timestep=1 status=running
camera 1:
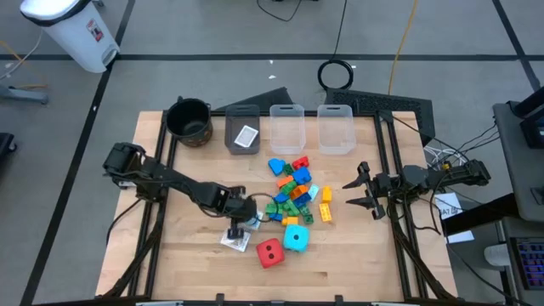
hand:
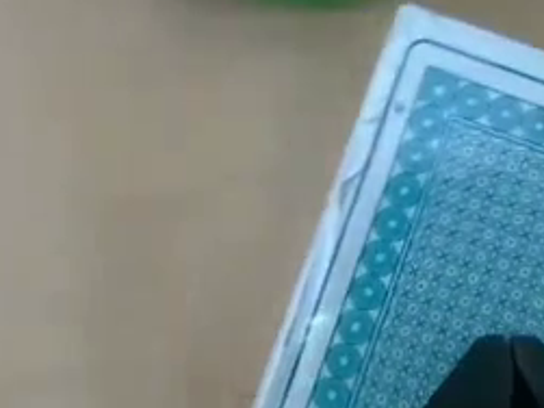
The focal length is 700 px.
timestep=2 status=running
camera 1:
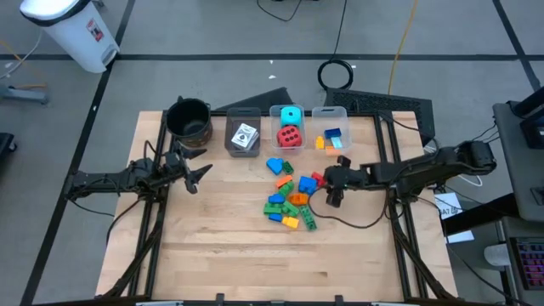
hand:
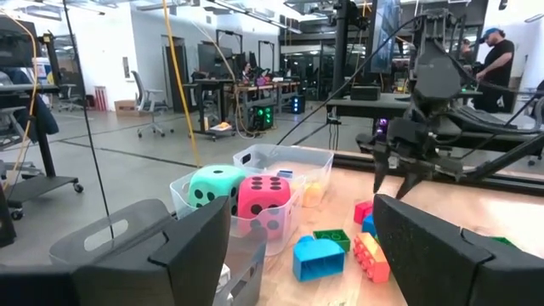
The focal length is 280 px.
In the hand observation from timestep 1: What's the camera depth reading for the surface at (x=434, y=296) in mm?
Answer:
The surface at (x=434, y=296) sits 101 mm from the camera.
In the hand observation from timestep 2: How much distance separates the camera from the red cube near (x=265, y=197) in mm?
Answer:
Seen from the camera, the red cube near (x=265, y=197) lies at a depth of 399 mm.
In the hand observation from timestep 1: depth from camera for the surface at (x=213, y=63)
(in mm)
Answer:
The estimated depth of the surface at (x=213, y=63) from the camera is 112 mm.
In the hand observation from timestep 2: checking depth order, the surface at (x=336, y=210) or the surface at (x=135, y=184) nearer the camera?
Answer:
Of the surface at (x=135, y=184) and the surface at (x=336, y=210), the one nearer the lens is the surface at (x=336, y=210).
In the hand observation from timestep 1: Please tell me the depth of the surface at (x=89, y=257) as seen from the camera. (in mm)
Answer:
The depth of the surface at (x=89, y=257) is 117 mm.
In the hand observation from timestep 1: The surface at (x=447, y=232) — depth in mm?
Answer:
In camera coordinates, the surface at (x=447, y=232) has a depth of 101 mm.
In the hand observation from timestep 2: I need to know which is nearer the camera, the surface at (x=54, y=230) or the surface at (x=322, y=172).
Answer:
Looking at the surface at (x=54, y=230) and the surface at (x=322, y=172), the camera sits closer to the surface at (x=322, y=172).
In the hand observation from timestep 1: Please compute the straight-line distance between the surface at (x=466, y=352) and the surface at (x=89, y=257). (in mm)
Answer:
The segment joining the surface at (x=466, y=352) and the surface at (x=89, y=257) has a length of 60 mm.
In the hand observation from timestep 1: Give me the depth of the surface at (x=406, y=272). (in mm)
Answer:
The camera's distance to the surface at (x=406, y=272) comes out to 102 mm.
